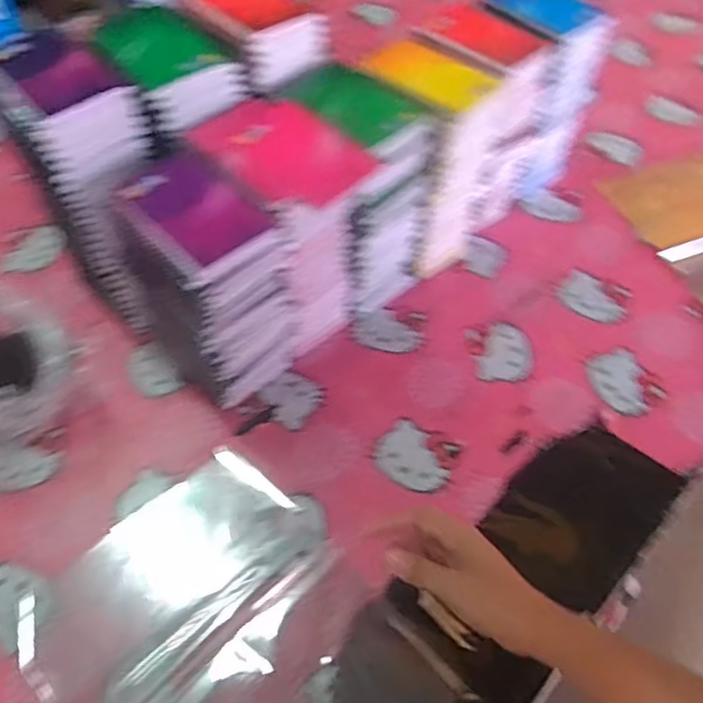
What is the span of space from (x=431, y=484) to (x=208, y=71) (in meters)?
0.452

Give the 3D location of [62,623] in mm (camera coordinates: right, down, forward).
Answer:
(-256, 241, 581)

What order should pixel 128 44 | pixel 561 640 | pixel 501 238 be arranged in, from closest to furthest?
pixel 561 640, pixel 128 44, pixel 501 238

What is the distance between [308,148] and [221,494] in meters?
0.337

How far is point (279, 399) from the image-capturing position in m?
0.720

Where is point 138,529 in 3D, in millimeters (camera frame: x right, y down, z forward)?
(-204, 170, 629)

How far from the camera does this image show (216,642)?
1.891 ft

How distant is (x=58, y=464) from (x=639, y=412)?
2.040 feet

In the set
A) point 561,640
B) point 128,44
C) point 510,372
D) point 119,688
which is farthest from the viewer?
point 510,372

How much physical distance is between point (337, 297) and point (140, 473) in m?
0.281

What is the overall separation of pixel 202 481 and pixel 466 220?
1.456 feet

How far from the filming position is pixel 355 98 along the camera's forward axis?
0.620 meters

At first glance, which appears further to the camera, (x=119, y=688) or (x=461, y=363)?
(x=461, y=363)

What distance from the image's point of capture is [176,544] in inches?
24.44

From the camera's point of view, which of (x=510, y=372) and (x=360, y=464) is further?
(x=510, y=372)

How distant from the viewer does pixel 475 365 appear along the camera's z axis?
764mm

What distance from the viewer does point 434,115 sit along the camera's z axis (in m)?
0.642

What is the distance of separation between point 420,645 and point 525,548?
142 mm

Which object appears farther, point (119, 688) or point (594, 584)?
point (594, 584)

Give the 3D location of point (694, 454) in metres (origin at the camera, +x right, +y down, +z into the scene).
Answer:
(0.360, 0.108, 0.690)

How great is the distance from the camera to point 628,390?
0.740 meters

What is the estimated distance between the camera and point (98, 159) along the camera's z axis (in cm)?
60.3

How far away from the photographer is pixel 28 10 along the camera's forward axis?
2097 mm
